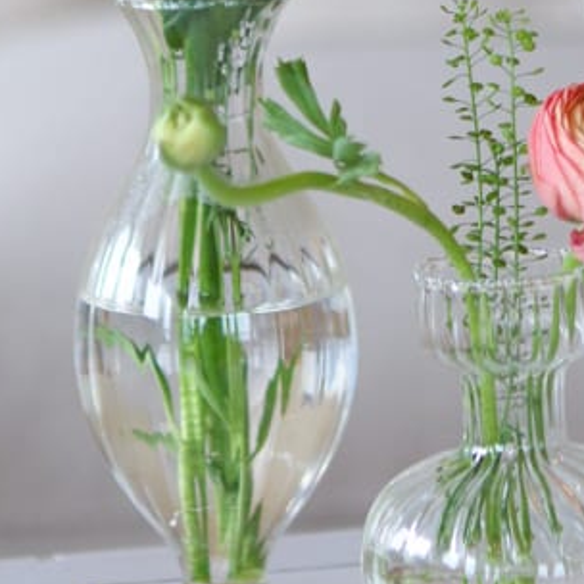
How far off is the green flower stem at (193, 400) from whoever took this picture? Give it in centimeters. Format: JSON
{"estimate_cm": 76.1}

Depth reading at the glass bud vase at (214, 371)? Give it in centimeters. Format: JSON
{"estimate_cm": 76.0}

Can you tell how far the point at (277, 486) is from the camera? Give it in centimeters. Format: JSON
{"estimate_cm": 76.8}

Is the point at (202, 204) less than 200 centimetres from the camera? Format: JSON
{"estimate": true}

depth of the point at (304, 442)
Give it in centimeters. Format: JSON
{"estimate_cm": 76.8}

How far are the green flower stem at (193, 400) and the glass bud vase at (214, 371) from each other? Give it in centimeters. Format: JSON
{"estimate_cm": 0.7}

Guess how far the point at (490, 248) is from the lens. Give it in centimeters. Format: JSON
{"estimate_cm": 74.1}

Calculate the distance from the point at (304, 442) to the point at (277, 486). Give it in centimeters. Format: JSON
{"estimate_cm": 1.0}

